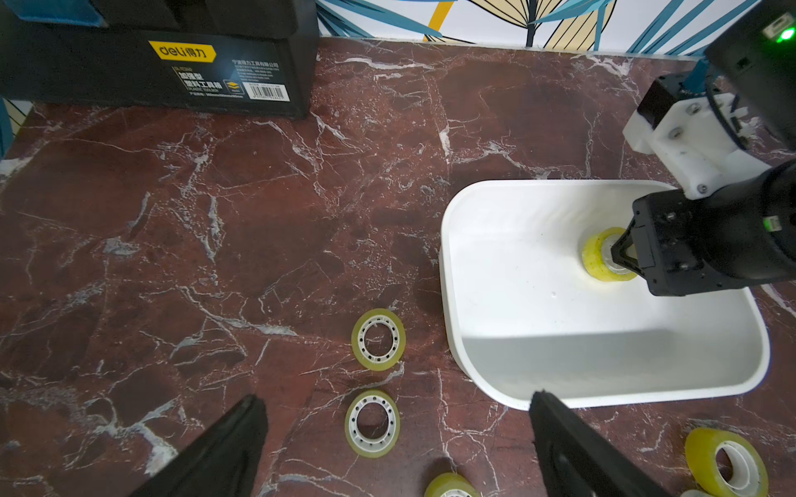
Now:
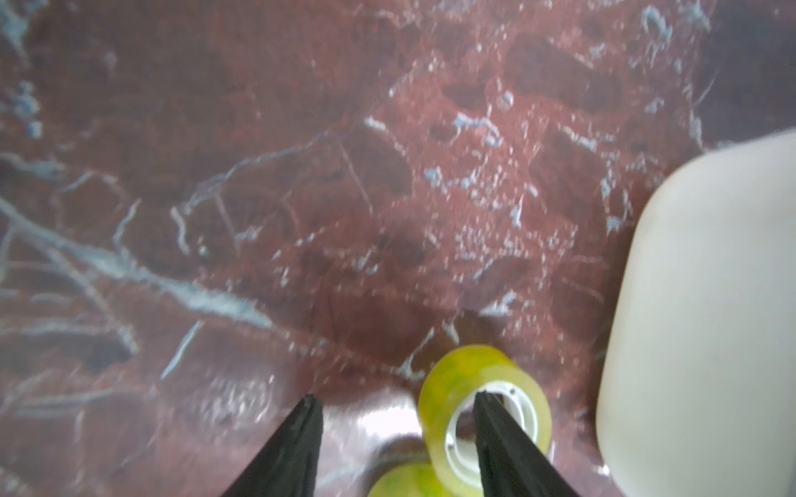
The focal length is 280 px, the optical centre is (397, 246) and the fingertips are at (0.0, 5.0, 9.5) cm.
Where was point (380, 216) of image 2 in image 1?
[334, 282]
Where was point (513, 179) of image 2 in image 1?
[385, 256]
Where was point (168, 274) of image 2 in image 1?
[257, 322]
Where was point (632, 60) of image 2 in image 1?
[421, 203]
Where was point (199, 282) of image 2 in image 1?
[268, 323]
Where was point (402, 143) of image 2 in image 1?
[338, 255]
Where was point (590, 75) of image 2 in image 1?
[406, 213]
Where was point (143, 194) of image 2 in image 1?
[248, 295]
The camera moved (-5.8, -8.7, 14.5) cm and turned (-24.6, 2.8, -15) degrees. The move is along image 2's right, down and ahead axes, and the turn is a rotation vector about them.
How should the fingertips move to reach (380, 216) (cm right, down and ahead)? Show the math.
In image 1: (334, 282)
Lens distortion: small, but non-square pixels can throw off triangulation
Depth ~ 10.3 cm
Right of the camera = (x - centre x) * depth / focal length = (380 - 397) * 10.3 / 280 = -0.6 cm
Down from the camera = (y - centre y) * depth / focal length = (216 - 246) * 10.3 / 280 = -1.1 cm
From the fingertips = (right, down, depth) - fingertips = (-0.6, -1.1, 10.3) - (0.0, 5.0, 9.5) = (-0.6, -6.1, 0.8) cm
Would closing now pinch that exact spot? no
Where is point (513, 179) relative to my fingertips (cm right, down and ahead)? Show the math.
In image 1: (385, 256)
Lens distortion: small
With the camera's turn undone = (385, 256) rotated by (24.6, -2.8, 15) degrees = (384, 125)
Shift in x = 384 - 513 = -129 px
Pixels from centre = 384 - 397 = -13 px
Depth = (focal length * move right - pixels from centre * move ahead) / shift = (280 * (-5.8) - (-13) * 14.5) / (-129) = (-1624 - (-188.5)) / (-129) = -1435.5 / (-129) = 11.1 cm
Right of the camera ~ 4.6 cm
Down from the camera ~ -2.5 cm
From the fingertips = (right, down, depth) - fingertips = (4.6, -2.5, 11.1) - (0.0, 5.0, 9.5) = (4.6, -7.5, 1.6) cm
Would closing now pinch that exact spot? no
